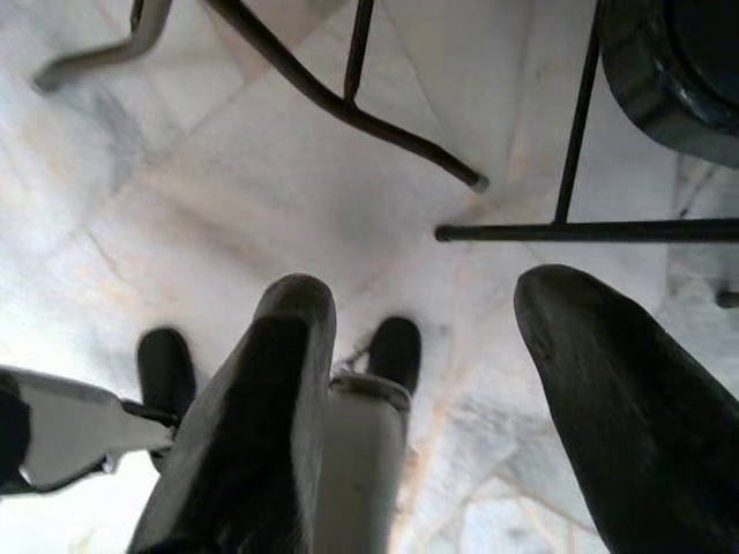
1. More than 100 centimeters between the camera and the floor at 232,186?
No
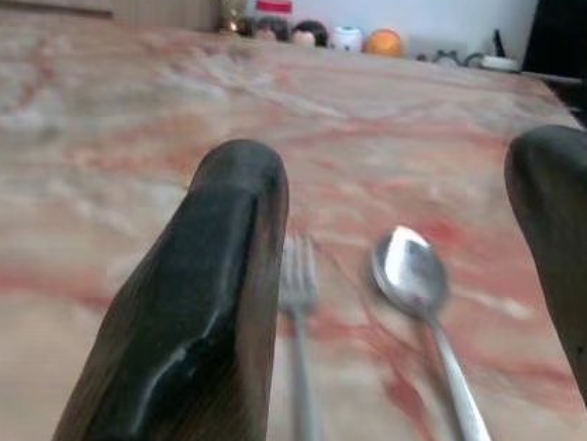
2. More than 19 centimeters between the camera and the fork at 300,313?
Yes
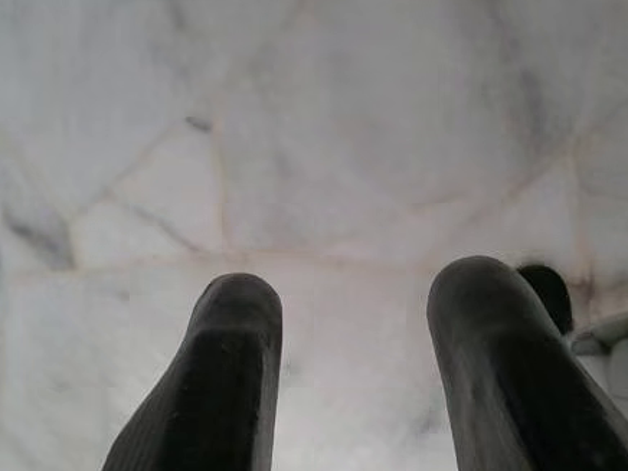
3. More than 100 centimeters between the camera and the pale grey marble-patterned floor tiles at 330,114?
No
